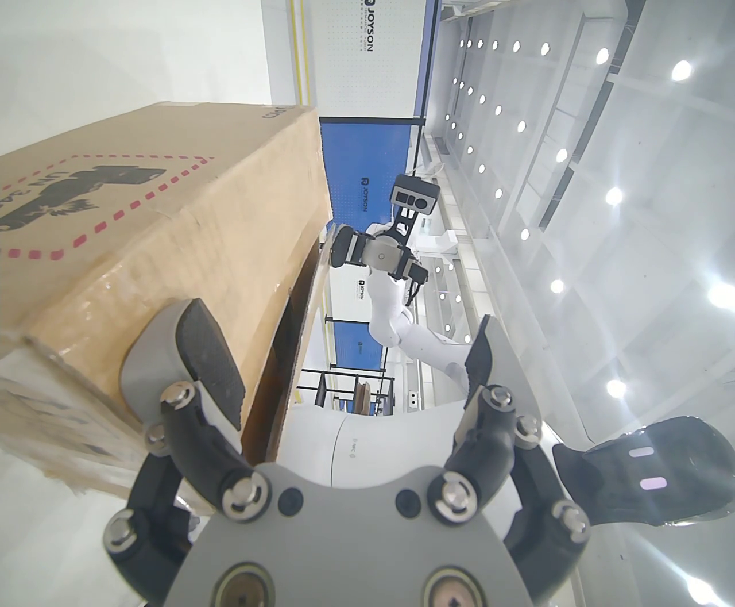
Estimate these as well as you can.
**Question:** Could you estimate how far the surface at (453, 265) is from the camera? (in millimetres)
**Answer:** about 6605 mm

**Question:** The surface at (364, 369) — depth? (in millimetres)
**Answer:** about 4489 mm

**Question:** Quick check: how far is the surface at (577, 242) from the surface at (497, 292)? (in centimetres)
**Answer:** about 181.6 cm

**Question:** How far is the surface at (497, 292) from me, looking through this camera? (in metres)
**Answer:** about 5.972 m

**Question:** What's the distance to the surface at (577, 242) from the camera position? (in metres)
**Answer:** about 4.433 m

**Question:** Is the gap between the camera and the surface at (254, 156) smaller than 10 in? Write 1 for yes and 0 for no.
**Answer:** 1

